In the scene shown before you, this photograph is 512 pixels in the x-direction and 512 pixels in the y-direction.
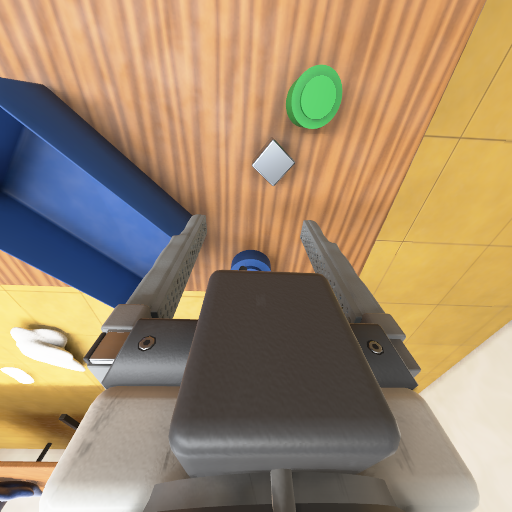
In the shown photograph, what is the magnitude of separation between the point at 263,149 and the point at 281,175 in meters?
0.045

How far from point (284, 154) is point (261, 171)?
0.132ft

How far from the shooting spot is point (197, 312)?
5.691ft

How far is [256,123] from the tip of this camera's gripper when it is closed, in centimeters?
21.5

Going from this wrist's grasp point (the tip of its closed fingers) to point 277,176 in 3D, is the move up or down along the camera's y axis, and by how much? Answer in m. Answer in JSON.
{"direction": "up", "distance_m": 0.097}

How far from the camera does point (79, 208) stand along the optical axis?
0.366 m

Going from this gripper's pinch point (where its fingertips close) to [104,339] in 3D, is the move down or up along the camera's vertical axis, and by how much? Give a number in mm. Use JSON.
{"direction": "down", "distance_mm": 53}

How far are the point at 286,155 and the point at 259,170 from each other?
44 mm

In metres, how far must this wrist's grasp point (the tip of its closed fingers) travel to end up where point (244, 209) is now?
0.215

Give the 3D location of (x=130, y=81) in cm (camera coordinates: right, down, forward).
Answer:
(-17.1, -23.8, 26.6)

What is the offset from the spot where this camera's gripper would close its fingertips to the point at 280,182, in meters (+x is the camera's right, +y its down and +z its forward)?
(0.044, -0.104, 0.176)

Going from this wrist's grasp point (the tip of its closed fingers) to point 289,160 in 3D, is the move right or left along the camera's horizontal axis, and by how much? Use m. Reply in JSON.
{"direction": "right", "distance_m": 0.051}

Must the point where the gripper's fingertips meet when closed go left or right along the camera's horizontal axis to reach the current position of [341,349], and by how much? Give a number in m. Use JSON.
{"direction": "right", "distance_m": 0.016}

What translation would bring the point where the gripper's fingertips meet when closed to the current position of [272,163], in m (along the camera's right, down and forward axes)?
(0.026, -0.112, 0.123)

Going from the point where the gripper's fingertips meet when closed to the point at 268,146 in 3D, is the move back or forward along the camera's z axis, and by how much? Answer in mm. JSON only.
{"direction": "forward", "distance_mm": 111}

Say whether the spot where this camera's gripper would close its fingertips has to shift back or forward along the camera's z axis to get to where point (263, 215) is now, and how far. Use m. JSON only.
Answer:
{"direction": "forward", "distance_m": 0.211}

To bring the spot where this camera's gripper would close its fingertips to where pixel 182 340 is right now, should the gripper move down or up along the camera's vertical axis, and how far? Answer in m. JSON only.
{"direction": "down", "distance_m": 0.050}

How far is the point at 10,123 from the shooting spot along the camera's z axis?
0.272 m

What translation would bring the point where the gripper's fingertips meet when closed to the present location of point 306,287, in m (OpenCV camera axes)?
(0.013, 0.033, -0.120)

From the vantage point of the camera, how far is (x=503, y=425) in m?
1.822
